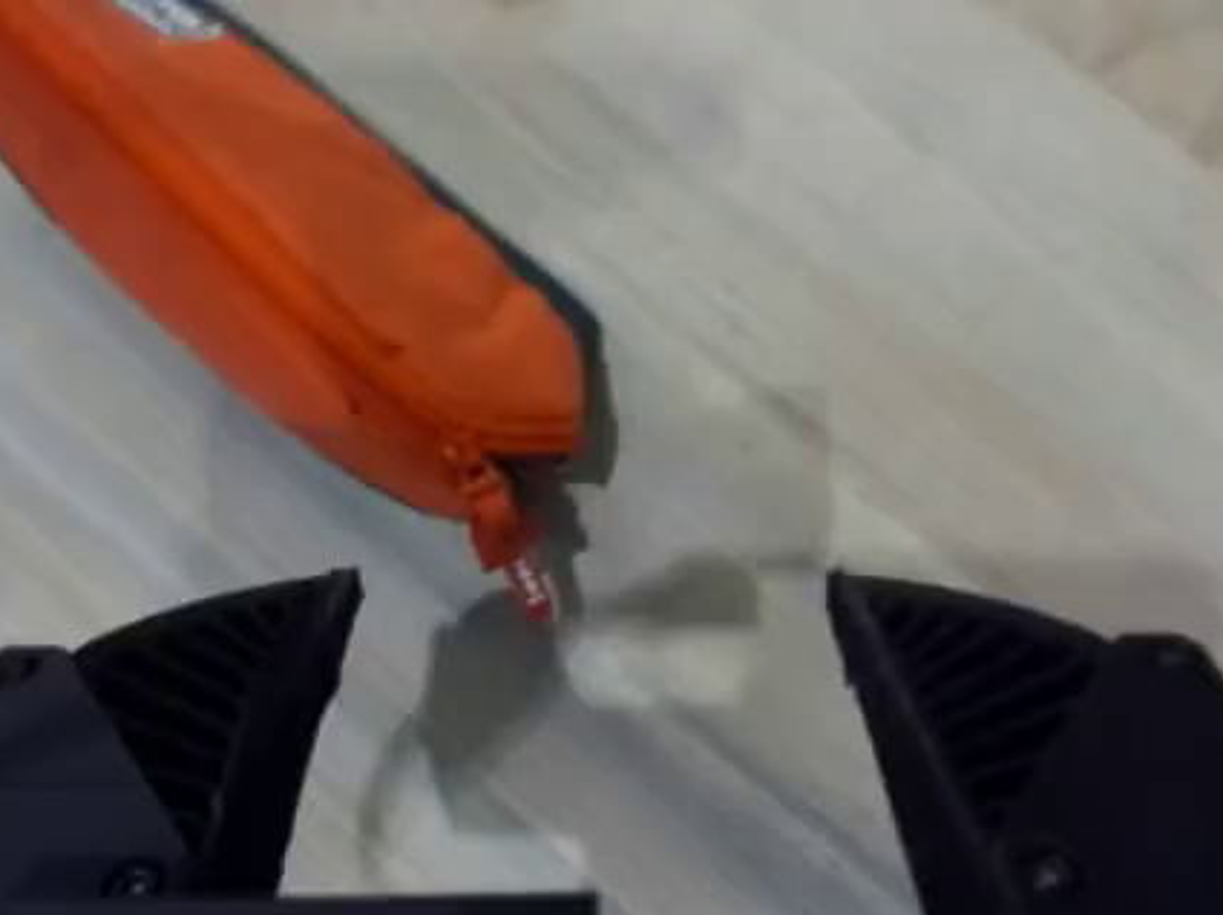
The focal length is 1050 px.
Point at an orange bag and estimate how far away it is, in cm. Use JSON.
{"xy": [364, 312], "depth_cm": 24.8}
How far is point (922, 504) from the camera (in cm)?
31.4
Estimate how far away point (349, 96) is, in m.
0.337
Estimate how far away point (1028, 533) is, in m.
0.311
